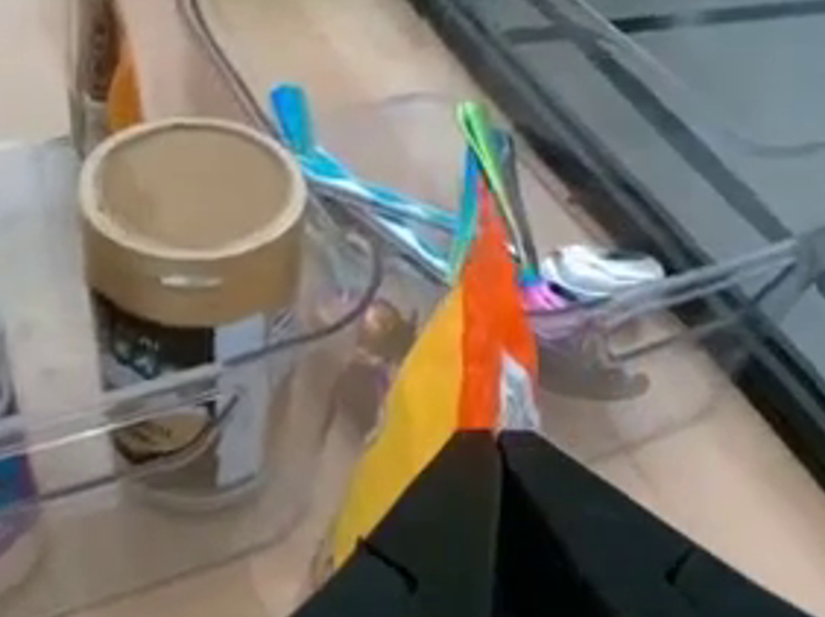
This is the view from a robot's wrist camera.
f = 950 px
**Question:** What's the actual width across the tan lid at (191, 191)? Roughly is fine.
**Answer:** ~0.05m.

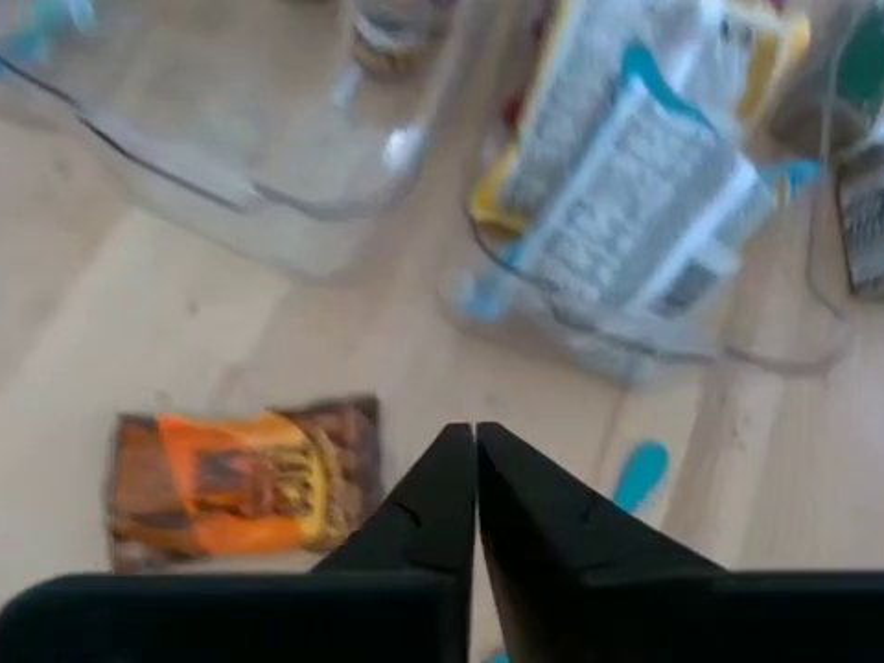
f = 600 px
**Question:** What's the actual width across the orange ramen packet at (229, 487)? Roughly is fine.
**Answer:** ~0.06m.

